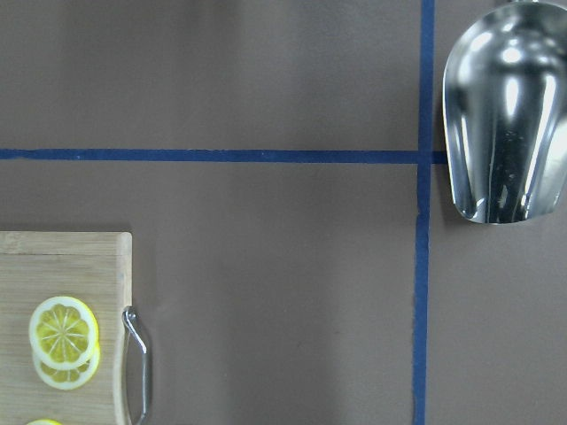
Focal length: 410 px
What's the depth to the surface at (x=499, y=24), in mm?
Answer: 279 mm from the camera.
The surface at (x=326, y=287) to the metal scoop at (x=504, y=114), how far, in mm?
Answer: About 181 mm apart.
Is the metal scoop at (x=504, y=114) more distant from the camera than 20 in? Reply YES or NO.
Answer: NO
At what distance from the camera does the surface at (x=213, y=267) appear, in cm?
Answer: Roughly 34.0 cm from the viewpoint.
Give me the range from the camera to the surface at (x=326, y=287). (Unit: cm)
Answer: Around 32.7 cm.
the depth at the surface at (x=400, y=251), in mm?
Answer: 319 mm from the camera.
